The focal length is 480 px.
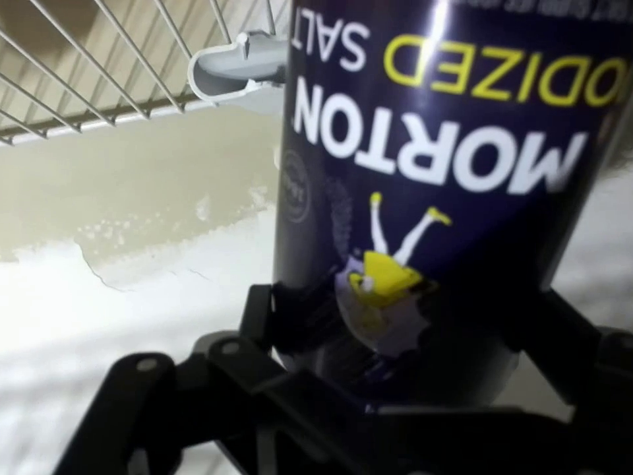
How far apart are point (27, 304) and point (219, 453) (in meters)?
0.181

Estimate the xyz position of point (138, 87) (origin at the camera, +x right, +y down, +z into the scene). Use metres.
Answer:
(-0.117, -0.098, 0.315)

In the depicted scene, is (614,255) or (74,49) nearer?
(74,49)

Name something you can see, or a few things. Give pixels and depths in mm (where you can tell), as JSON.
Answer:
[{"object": "container", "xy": [450, 159], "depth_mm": 95}, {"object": "wire shelf", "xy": [41, 66]}]

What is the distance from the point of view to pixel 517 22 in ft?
0.265

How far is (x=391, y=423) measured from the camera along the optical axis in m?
0.083

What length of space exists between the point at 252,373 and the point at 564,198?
0.077m

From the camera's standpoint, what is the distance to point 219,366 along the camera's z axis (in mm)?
110

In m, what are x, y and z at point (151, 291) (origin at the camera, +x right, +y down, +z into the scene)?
(-0.120, 0.040, 0.349)

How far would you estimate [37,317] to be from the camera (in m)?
0.354

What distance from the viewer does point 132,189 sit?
0.363 meters

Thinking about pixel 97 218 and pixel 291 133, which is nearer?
pixel 291 133

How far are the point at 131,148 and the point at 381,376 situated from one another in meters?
0.305

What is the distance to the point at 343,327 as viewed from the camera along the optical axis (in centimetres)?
12.5

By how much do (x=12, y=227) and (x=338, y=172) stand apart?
356 millimetres

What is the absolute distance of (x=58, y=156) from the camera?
370 mm

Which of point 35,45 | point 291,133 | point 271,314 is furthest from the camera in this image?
point 35,45

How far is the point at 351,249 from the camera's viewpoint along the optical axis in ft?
0.372
